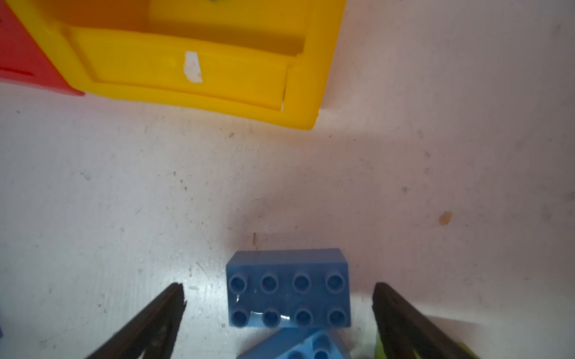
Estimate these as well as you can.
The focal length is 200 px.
As for the surface at column 368, row 218 and the surface at column 402, row 337, the farther away is the surface at column 368, row 218.
As for the surface at column 243, row 159 and the surface at column 110, row 42, the farther away is the surface at column 243, row 159.
As for the surface at column 319, row 348 and the surface at column 72, row 52, the farther away is the surface at column 319, row 348.
The vector from the surface at column 319, row 348 to the surface at column 243, row 159 has a length of 10.6 cm.
The range from the camera to the surface at column 288, row 231 is 12.4 cm.
The direct distance between the surface at column 368, row 218 and the surface at column 110, row 42 works out to 14.6 cm.
